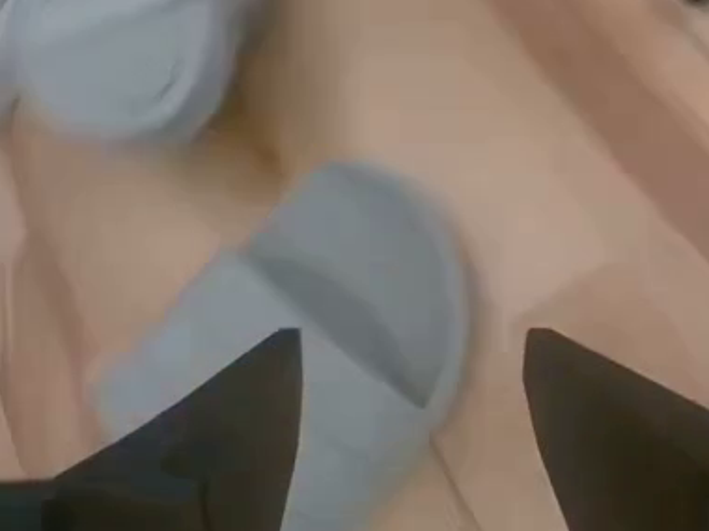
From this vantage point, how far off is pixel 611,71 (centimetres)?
22.9
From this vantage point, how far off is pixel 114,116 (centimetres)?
22.2
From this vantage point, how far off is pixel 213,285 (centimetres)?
21.3
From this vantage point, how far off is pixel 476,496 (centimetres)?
21.8
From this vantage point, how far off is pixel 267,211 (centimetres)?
27.2
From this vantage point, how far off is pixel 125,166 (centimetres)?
30.6
